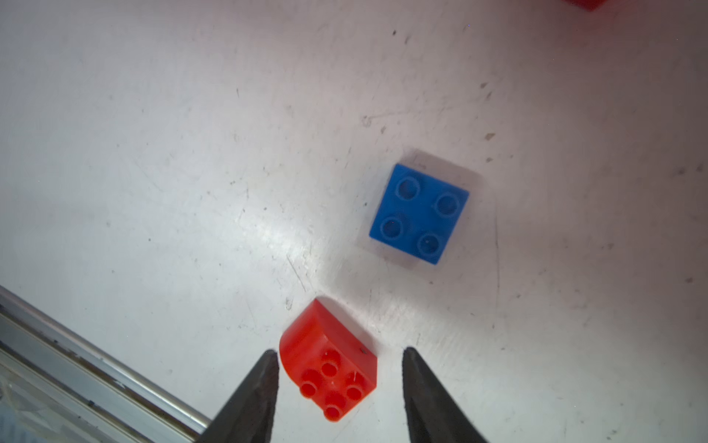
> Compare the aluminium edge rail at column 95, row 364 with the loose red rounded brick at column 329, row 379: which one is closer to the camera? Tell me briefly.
The loose red rounded brick is in front.
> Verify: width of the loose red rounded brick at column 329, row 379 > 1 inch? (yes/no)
yes
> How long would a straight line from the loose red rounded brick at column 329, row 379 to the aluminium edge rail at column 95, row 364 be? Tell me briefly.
Somewhere around 7.1 inches.
